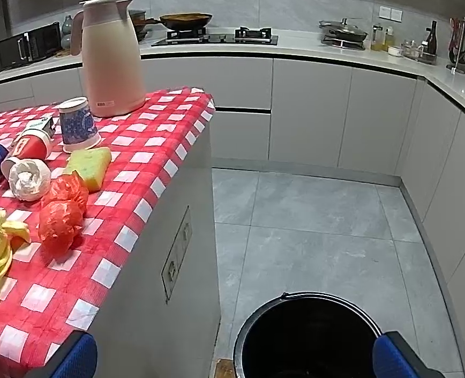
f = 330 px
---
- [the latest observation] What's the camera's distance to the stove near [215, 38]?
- 1.88 m.
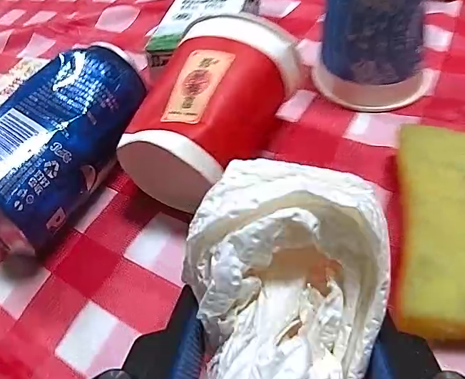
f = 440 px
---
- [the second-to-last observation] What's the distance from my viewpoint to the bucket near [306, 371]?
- 0.60 m.
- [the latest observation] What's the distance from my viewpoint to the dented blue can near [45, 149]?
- 0.19 m.
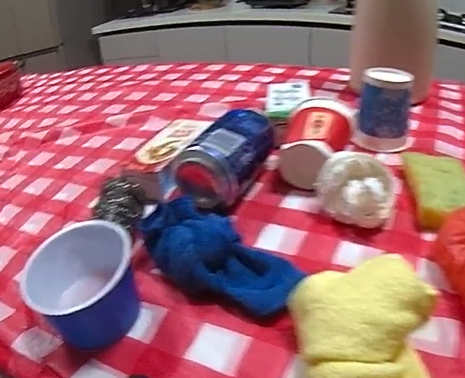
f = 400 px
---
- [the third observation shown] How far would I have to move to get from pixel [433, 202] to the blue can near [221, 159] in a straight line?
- 0.18 m.
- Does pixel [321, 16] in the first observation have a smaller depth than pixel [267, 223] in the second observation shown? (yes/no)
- No.
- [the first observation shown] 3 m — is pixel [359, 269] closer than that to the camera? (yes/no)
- Yes.
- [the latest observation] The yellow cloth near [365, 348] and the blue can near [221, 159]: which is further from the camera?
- The blue can.
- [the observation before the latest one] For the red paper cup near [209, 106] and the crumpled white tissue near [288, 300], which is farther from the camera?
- The red paper cup.
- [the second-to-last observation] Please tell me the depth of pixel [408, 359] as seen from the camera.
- 0.08 m.
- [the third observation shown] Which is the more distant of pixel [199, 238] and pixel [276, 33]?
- Pixel [276, 33].
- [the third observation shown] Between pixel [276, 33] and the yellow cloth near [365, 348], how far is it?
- 1.81 m.
